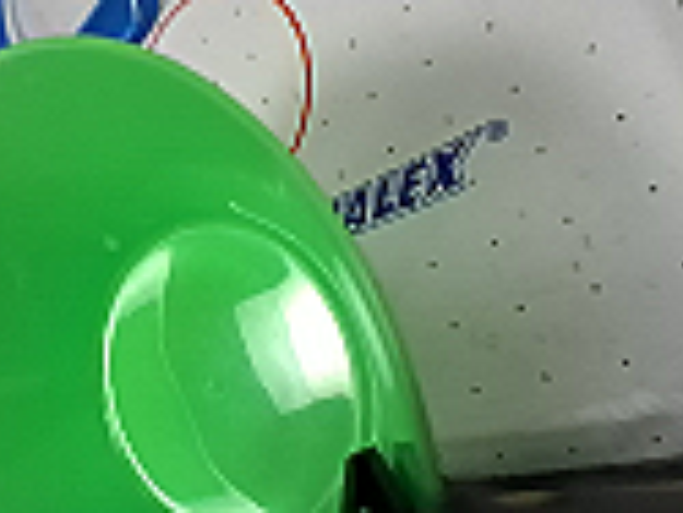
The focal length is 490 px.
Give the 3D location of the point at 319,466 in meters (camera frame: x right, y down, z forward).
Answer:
(-0.007, 0.065, 0.151)

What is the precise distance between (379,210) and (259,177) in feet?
0.27

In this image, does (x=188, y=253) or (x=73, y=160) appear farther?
(x=188, y=253)

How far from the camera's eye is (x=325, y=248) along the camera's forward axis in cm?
9.2

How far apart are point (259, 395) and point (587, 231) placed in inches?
4.69

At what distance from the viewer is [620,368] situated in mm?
160

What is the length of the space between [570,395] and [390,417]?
10.0 cm

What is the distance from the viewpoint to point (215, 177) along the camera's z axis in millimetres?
142

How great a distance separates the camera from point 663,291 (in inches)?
5.99

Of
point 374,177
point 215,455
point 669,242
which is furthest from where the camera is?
point 374,177

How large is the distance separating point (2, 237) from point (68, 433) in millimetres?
78

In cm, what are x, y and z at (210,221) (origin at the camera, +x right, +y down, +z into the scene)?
(-4.4, -1.2, 16.4)

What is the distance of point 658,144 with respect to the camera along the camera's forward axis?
0.15 metres

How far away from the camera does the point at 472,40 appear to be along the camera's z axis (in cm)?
17.5

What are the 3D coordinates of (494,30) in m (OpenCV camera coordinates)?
(0.052, -0.078, 0.171)

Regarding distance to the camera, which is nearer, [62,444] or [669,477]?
[669,477]

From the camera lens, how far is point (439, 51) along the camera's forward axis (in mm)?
181

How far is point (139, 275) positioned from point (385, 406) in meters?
0.13

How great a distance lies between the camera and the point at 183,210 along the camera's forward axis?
0.538 ft

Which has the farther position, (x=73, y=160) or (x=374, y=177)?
(x=374, y=177)

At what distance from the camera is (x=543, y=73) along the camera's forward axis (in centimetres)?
16.5

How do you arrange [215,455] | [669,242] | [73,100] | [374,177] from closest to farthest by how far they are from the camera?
[73,100], [669,242], [215,455], [374,177]

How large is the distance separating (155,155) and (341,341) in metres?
0.08
